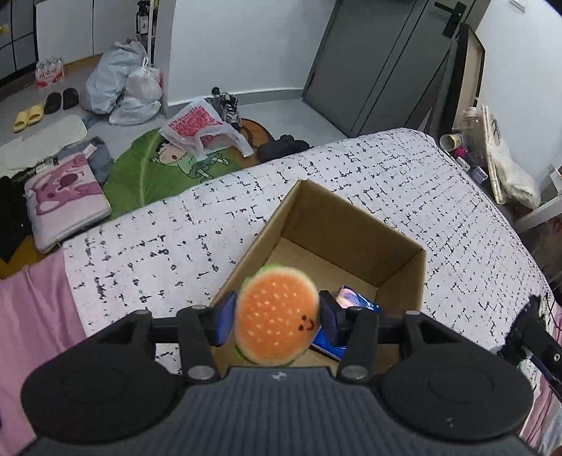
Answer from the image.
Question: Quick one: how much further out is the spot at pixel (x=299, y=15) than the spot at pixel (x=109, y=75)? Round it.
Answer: 14 cm

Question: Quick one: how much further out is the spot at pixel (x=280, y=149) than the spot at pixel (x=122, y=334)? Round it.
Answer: 99 cm

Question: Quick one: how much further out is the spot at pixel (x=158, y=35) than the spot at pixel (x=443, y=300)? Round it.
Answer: 53 cm

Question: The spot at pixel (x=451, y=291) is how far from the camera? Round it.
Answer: 33 cm

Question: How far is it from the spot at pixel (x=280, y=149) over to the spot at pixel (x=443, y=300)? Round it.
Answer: 90 cm

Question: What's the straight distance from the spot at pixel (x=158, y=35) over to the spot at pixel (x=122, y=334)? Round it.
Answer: 133 cm

